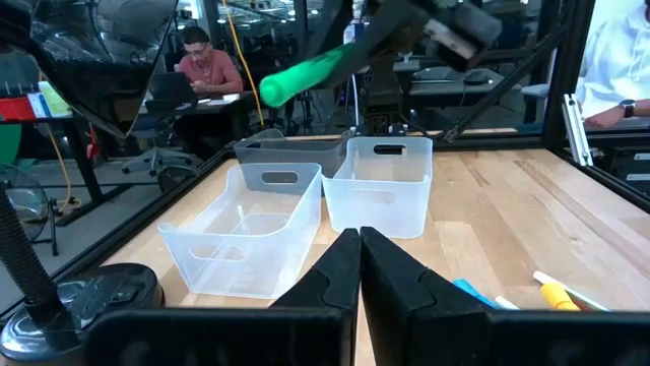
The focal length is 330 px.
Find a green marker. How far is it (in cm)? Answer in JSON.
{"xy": [282, 84], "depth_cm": 20.2}
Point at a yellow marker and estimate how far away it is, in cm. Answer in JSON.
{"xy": [554, 294], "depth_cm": 29.1}
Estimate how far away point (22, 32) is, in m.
0.227
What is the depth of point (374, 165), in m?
0.598
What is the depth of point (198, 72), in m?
2.222
